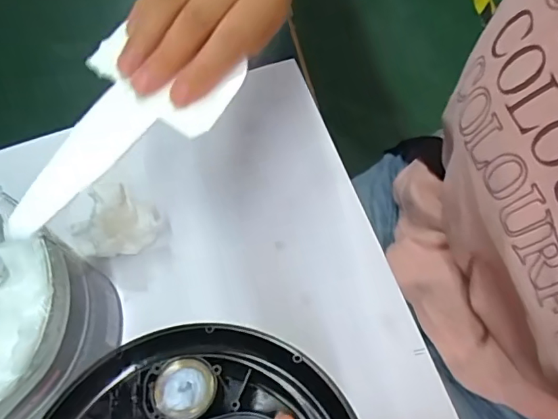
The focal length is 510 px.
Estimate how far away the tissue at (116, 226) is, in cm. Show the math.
Edges: (71, 229), (163, 229)
Real size ≈ 6.2 cm
Size in the image = 163 - 71 = 92 px
Depth = focal length × real size / size in the image = 510 × 6.2 / 92 = 34.4 cm
